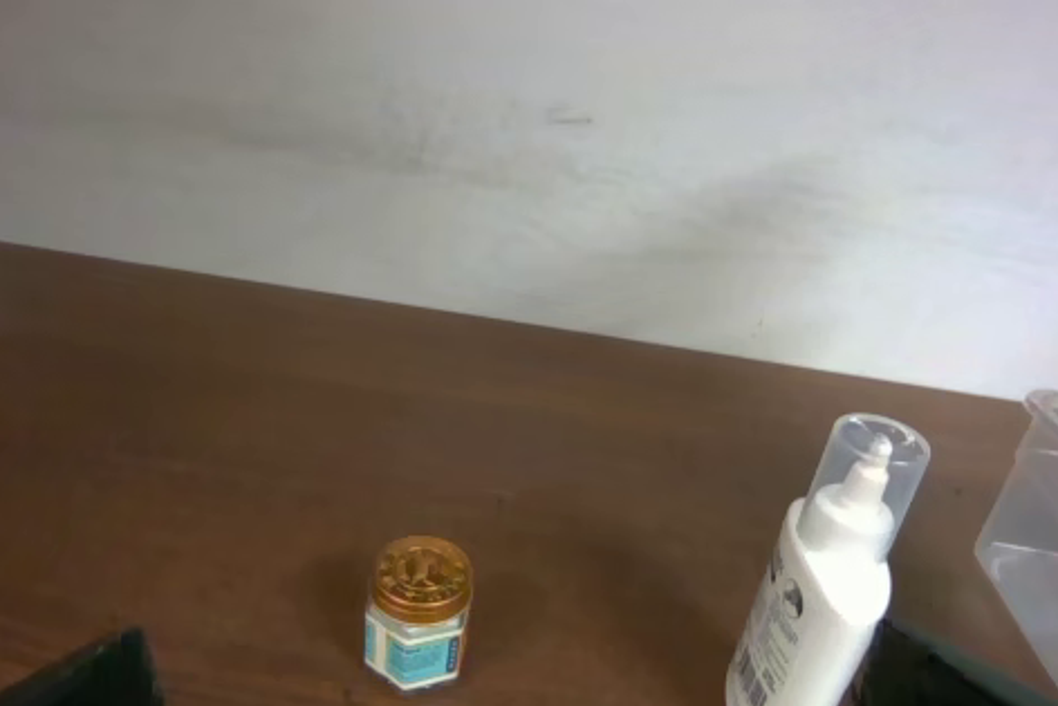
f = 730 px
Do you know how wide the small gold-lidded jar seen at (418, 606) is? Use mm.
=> Approx. 38 millimetres.
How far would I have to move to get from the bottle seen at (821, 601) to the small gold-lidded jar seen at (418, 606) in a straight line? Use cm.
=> Approx. 13.9 centimetres.
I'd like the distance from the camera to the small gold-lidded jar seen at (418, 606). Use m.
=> Approx. 0.268 metres.
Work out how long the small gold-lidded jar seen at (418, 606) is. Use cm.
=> Approx. 6.0 centimetres.
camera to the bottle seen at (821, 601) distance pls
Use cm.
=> Approx. 23.1 centimetres.
